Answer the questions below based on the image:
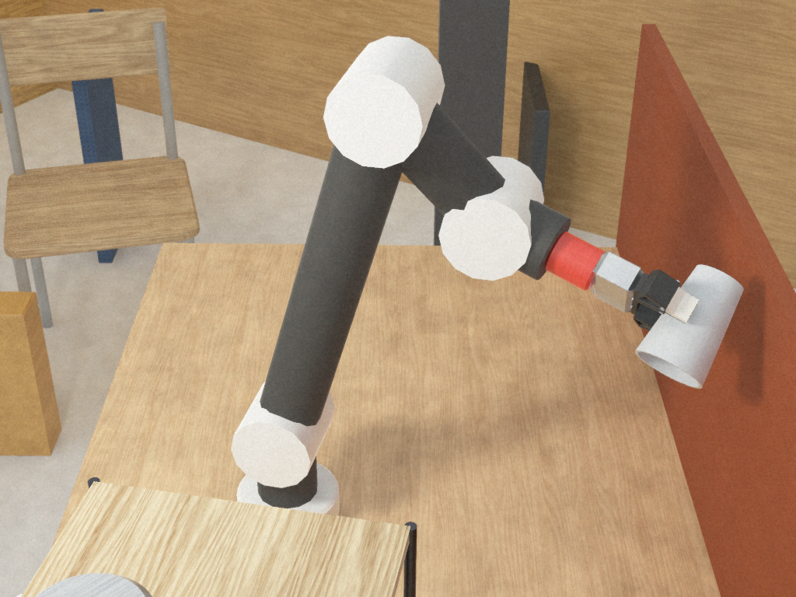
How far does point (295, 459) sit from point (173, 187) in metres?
1.728

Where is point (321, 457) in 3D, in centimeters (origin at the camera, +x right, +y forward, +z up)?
(-9.6, 147.3, -19.9)

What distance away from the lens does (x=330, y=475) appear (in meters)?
1.391

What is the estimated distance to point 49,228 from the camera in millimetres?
2711

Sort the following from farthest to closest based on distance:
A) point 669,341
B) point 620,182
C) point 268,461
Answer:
point 620,182 → point 268,461 → point 669,341

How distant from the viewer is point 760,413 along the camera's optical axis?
3.746ft

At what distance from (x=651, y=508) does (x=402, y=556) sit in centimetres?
72.2

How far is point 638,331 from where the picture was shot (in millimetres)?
1717

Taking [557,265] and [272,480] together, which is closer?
[557,265]

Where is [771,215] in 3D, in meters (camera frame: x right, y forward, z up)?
(1.053, 3.316, 0.233)

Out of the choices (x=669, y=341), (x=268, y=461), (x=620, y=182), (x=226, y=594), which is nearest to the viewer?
(x=226, y=594)

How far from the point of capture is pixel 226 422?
1532 millimetres

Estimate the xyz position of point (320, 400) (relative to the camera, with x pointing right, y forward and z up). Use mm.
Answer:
(-84, 1271, -110)

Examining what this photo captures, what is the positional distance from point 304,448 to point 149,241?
1.533 metres

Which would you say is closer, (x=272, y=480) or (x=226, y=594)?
(x=226, y=594)

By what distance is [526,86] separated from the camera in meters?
3.419

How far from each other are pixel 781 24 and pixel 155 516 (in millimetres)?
2697

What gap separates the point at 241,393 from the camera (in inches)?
62.39

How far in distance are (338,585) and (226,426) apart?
822 millimetres

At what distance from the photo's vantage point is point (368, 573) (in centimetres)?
73.3

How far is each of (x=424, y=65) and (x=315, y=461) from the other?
492 millimetres

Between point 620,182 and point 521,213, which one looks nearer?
point 521,213

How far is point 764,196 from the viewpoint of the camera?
10.827ft
